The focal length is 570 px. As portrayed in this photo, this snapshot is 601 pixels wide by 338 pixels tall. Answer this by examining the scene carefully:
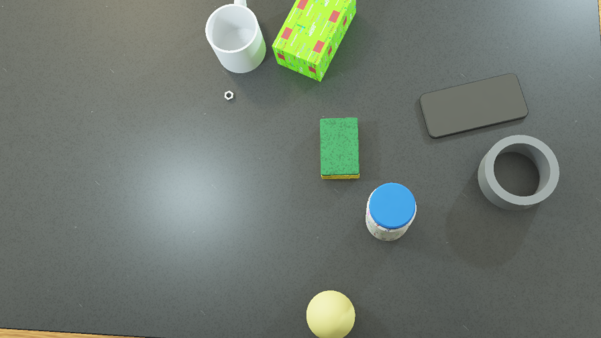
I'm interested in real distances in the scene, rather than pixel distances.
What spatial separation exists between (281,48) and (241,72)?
3.74 inches

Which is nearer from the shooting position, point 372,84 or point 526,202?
point 526,202

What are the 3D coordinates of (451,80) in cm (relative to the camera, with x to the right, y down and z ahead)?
(23.1, -13.6, 88.1)

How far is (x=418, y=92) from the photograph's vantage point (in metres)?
0.881

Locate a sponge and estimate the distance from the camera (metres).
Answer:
(339, 148), 0.841 metres

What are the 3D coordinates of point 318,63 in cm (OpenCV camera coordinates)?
(2.6, -15.4, 83.8)

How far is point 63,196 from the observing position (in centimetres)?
89.9

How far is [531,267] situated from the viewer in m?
0.807

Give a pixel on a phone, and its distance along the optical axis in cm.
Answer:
(473,106), 86.0 cm

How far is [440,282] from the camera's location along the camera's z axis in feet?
2.672

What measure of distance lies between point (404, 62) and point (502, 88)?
0.494 feet

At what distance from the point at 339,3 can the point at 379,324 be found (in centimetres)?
47.2

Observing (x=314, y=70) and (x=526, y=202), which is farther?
(x=314, y=70)

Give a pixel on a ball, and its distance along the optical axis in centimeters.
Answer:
(331, 314), 75.4 centimeters

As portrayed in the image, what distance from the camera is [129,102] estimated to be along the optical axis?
92.5 centimetres

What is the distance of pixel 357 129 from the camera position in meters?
0.846

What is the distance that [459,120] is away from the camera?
2.812 ft

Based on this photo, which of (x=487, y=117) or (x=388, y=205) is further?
(x=487, y=117)

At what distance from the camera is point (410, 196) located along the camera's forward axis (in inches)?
28.12

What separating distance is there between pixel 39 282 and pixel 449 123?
66.5cm
